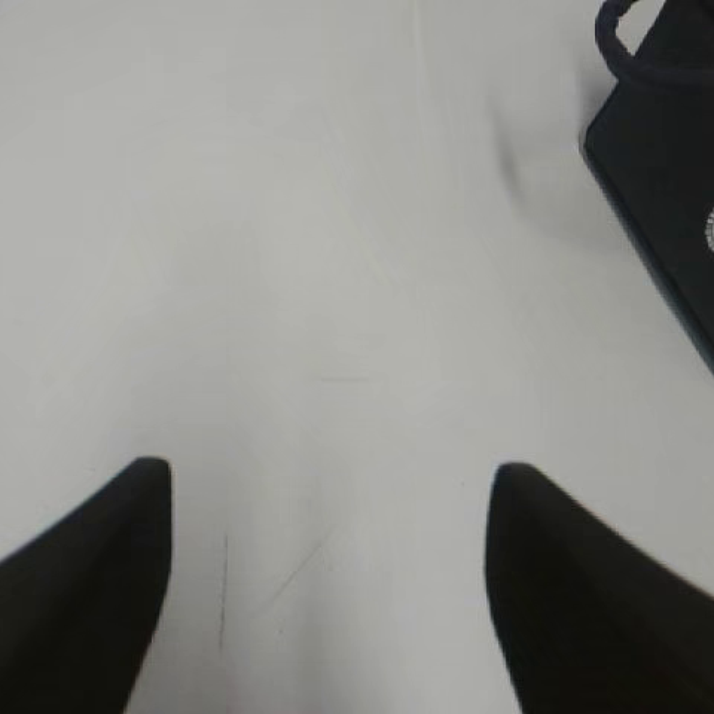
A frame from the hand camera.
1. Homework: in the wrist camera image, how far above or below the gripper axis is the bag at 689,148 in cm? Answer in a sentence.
The gripper's vertical error to the bag at 689,148, expressed in its own frame, is 2 centimeters up.
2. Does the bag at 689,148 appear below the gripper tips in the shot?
No.
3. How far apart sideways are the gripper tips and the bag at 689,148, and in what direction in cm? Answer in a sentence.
Measured sideways from the fingers, the position of the bag at 689,148 is 21 centimeters to the right.
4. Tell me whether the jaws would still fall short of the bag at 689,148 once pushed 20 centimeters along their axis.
yes
